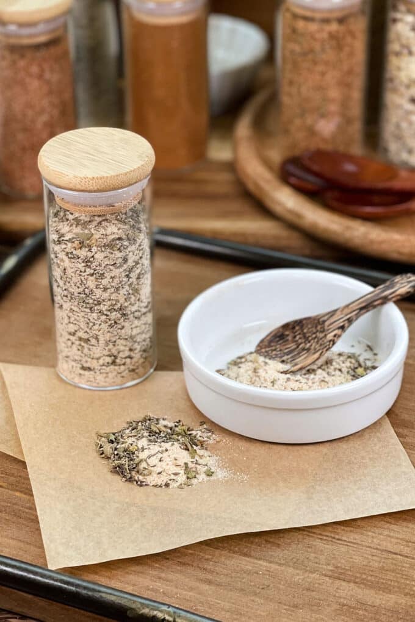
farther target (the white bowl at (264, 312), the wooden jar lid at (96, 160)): the white bowl
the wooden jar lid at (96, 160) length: 0.05 metres
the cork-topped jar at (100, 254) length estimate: 0.11 metres
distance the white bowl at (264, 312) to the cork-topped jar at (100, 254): 0.11 metres
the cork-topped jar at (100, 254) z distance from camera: 0.57 metres
